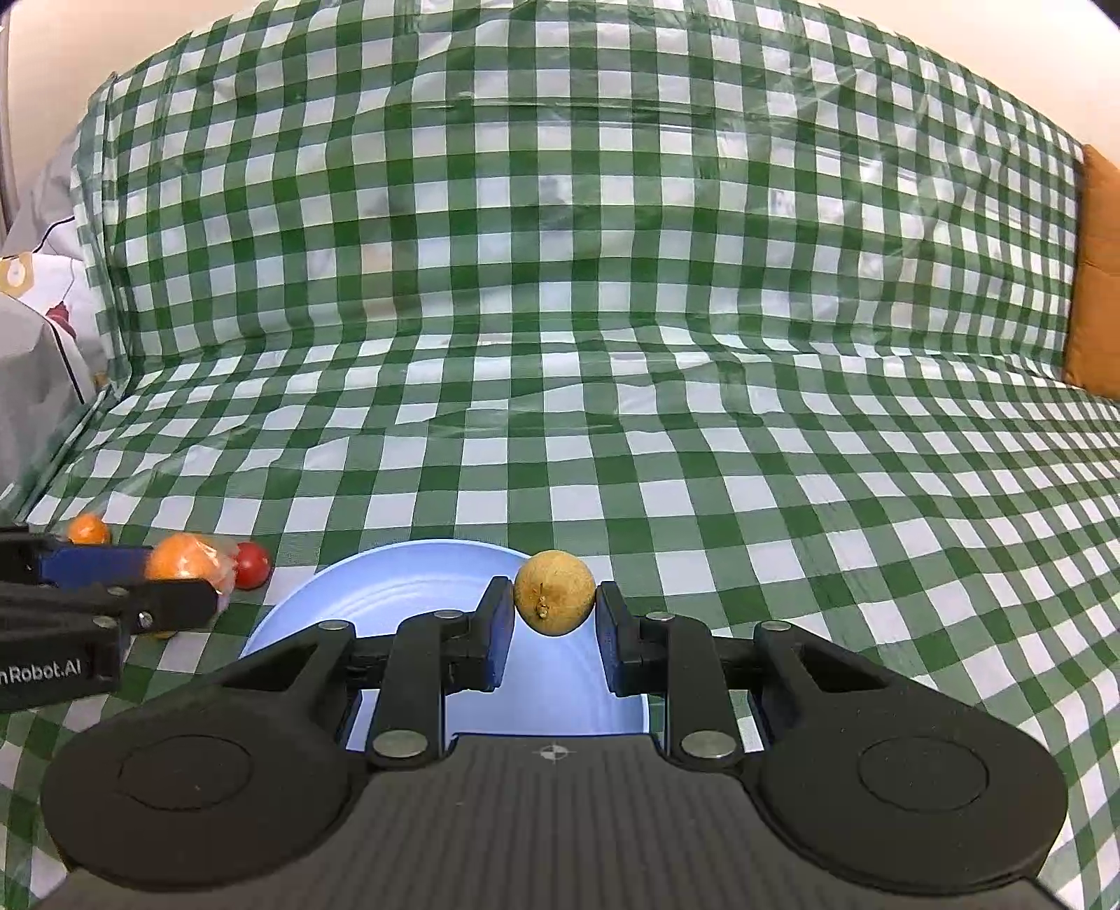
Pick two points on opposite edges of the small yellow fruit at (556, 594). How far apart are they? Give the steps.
Physical span ≈ 2.3 cm
Endpoints: (525, 563), (583, 621)
Span in the image = √((583 - 525)² + (621 - 563)²) = 82 px
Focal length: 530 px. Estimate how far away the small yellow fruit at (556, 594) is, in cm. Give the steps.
Distance from the camera = focal length × physical span / span in the image = 530 × 2.3 / 82 = 14.9 cm
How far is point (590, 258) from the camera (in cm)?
50.8
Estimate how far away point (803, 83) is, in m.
0.41
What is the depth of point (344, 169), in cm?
43.2
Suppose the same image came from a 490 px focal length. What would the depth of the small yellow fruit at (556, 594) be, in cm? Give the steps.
Distance from the camera = focal length × physical span / span in the image = 490 × 2.3 / 82 = 13.7 cm
